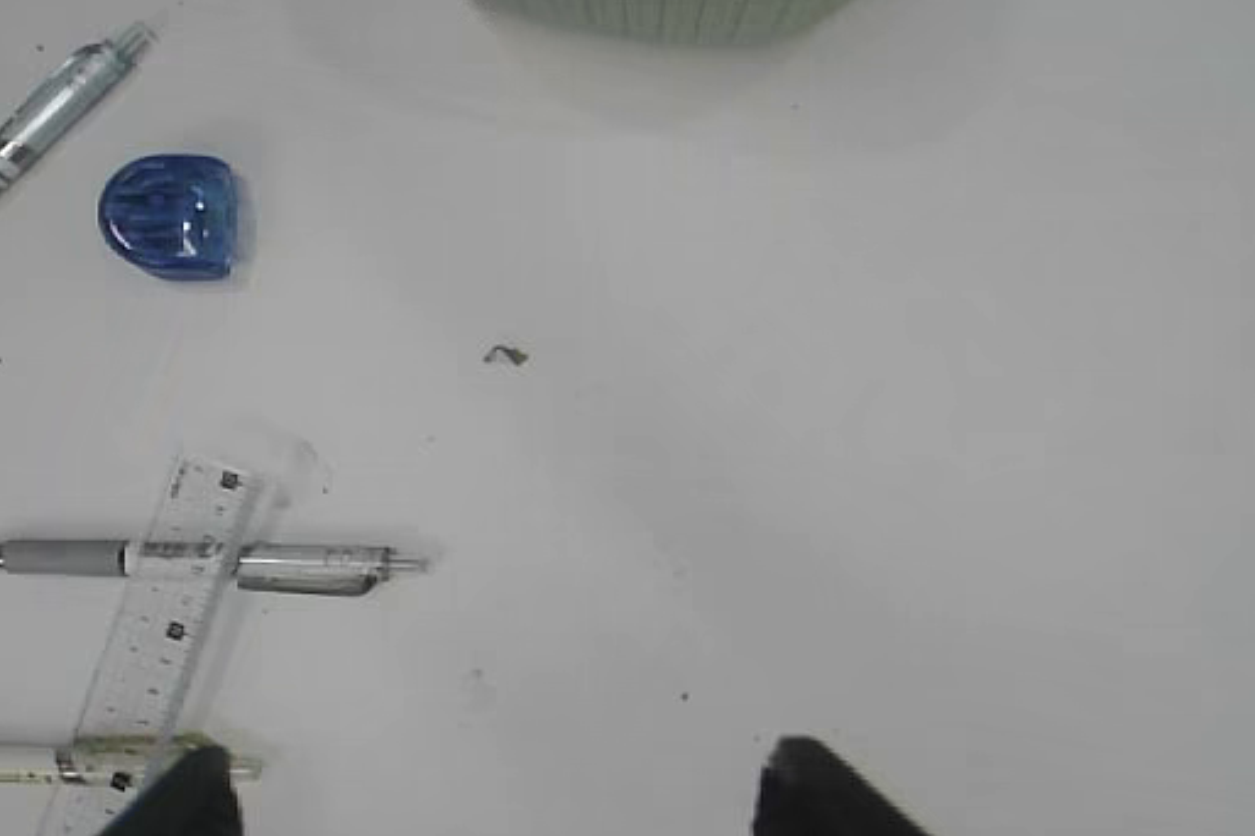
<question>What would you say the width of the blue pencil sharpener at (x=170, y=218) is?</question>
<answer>4.2 cm</answer>
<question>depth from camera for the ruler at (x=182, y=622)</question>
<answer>37.7 cm</answer>
